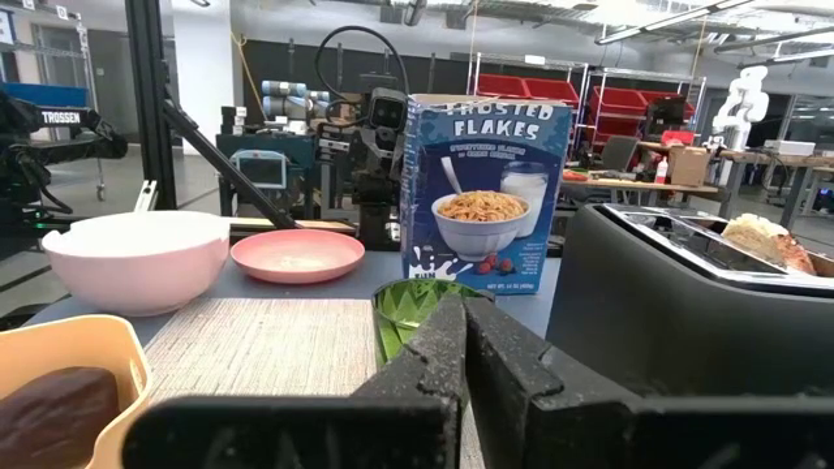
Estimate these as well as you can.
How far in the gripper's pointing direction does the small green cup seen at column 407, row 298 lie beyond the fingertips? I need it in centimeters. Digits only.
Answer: 21.9
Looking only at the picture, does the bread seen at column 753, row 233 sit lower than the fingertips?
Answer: no
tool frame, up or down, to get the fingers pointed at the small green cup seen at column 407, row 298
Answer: down
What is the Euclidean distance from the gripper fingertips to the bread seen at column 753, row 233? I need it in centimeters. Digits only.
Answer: 25.4
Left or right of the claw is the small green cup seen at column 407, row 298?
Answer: left
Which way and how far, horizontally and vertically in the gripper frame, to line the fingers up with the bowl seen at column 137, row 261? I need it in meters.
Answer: left 0.287; down 0.111
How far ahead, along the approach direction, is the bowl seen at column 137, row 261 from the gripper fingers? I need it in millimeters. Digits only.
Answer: 280
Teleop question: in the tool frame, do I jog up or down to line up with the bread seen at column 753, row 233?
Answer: down
